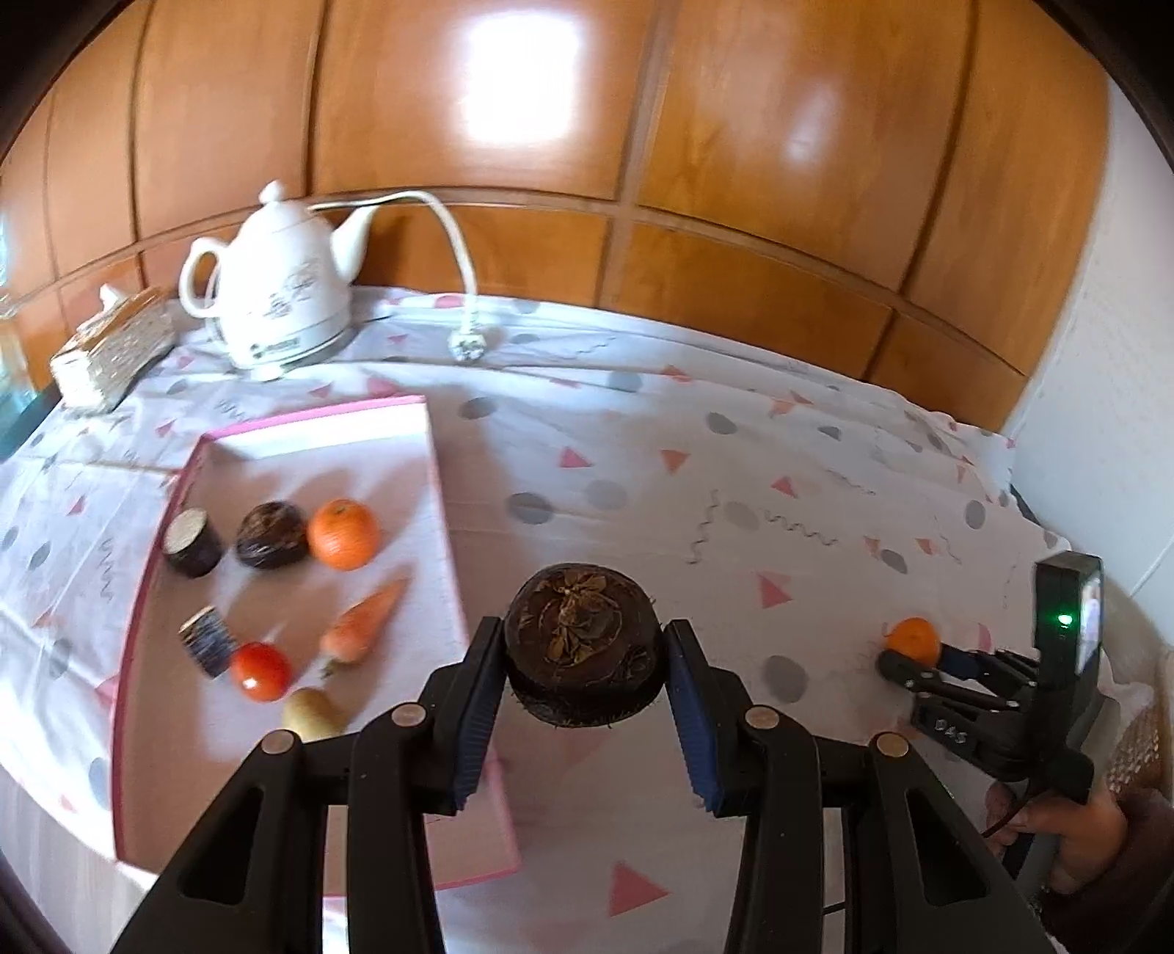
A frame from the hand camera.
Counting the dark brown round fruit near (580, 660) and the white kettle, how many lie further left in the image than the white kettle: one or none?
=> none
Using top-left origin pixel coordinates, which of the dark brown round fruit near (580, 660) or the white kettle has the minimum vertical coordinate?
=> the white kettle
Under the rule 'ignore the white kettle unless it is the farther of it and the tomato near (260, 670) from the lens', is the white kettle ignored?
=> no
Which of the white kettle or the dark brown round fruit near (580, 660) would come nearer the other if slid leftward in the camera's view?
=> the dark brown round fruit
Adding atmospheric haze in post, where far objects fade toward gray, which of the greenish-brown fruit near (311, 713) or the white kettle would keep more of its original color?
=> the greenish-brown fruit
